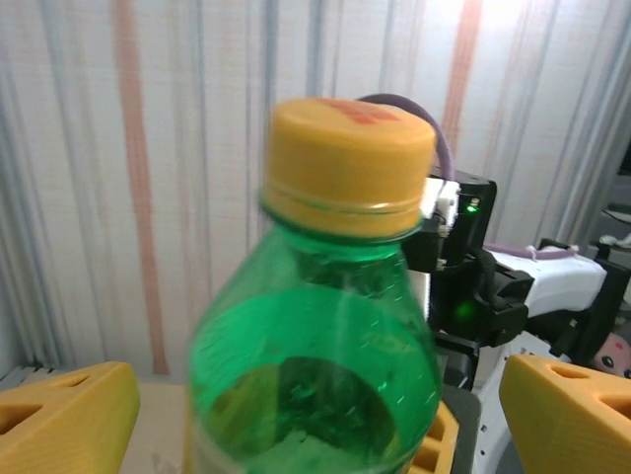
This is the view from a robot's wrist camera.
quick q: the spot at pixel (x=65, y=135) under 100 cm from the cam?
Yes.
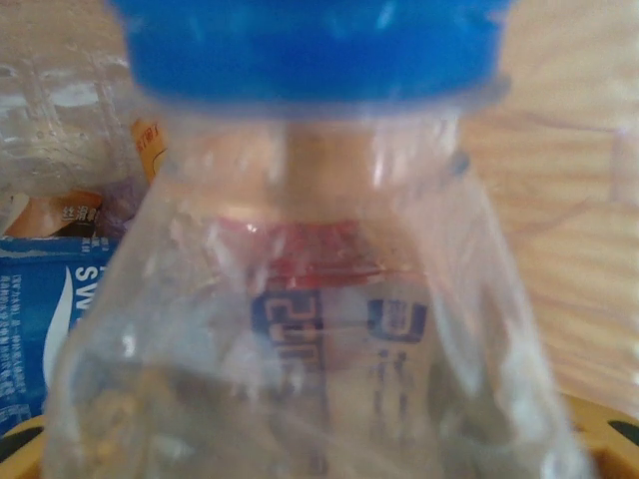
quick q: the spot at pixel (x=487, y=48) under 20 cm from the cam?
No.
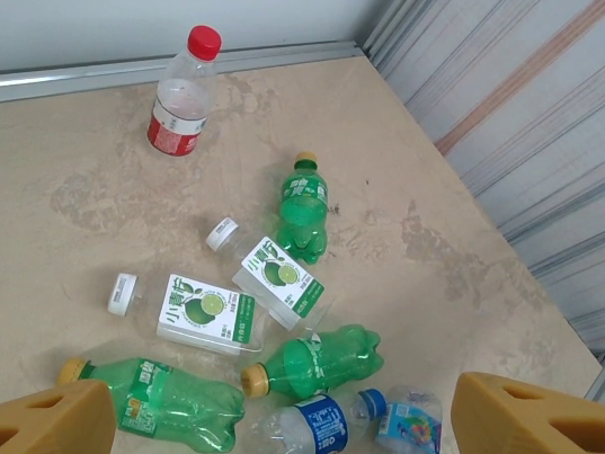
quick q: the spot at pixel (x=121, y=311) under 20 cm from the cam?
No.
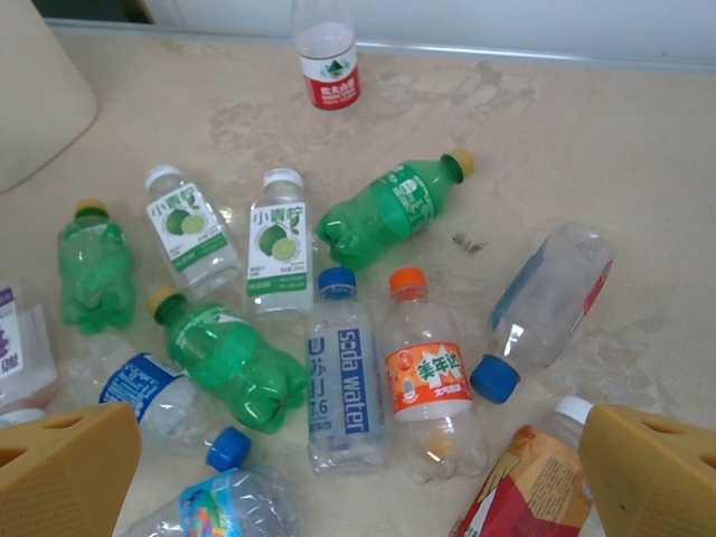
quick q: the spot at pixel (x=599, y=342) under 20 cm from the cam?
No.
